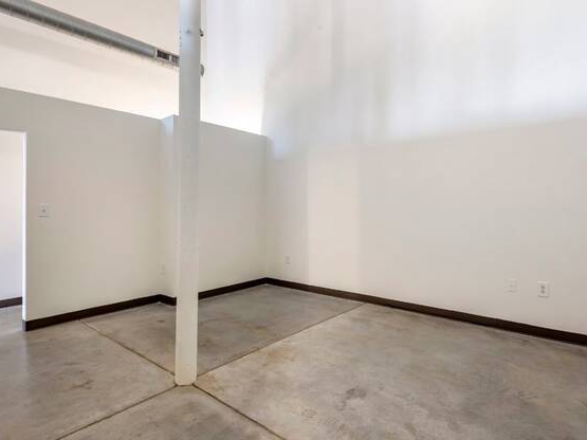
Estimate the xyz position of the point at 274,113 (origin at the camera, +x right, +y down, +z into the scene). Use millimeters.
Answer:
(-290, -1665, 5161)

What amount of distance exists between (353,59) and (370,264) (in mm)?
2659

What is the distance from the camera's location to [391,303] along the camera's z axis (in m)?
3.99

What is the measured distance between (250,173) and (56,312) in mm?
2904

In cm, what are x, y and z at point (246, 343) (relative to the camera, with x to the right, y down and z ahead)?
(-42, 111, 299)

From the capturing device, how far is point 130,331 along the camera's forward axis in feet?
10.7

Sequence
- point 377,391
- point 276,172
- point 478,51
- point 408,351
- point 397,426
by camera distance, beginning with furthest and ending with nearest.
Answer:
point 276,172, point 478,51, point 408,351, point 377,391, point 397,426

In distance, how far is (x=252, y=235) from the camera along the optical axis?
5136 millimetres

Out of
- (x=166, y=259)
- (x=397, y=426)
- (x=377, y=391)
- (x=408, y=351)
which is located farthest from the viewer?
(x=166, y=259)

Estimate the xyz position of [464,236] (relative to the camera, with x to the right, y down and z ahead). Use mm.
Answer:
(1836, 175, 3440)

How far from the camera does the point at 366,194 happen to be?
418 centimetres

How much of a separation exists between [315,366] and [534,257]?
231cm

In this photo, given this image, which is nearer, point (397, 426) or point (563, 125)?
point (397, 426)

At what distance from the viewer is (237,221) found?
491 cm

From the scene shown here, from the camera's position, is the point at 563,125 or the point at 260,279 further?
the point at 260,279

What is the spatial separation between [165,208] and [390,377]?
3218 millimetres

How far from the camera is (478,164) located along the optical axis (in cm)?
333

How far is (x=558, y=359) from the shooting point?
2560mm

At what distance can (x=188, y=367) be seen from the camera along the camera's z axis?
7.43 ft

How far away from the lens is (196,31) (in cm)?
223

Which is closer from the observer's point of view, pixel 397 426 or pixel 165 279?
pixel 397 426

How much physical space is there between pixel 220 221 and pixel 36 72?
3175 mm

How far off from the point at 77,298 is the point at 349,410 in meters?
3.17
